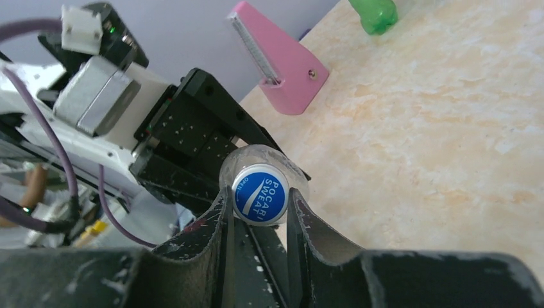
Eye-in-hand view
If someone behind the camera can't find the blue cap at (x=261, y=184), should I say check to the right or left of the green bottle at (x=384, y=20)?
left
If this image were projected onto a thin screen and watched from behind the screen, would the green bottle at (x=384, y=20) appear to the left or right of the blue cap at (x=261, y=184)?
left
